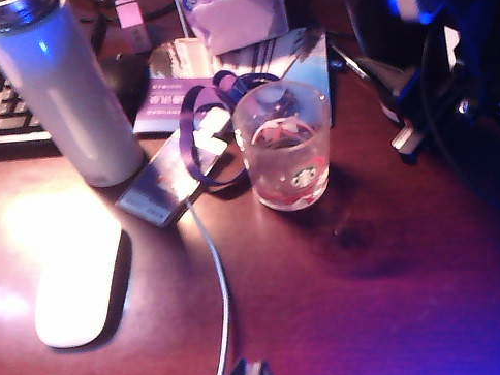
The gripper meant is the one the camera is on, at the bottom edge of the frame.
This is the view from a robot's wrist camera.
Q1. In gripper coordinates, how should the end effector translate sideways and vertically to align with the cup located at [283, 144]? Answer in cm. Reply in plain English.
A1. In the gripper's frame, pointing the fingers straight at the cup located at [283, 144] calls for a shift of 0.4 cm to the left and 7.5 cm down.

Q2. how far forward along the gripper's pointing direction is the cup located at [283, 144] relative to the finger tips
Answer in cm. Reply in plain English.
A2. Only counting the approach direction, the cup located at [283, 144] is forward of the fingertip plane by 27.5 cm.

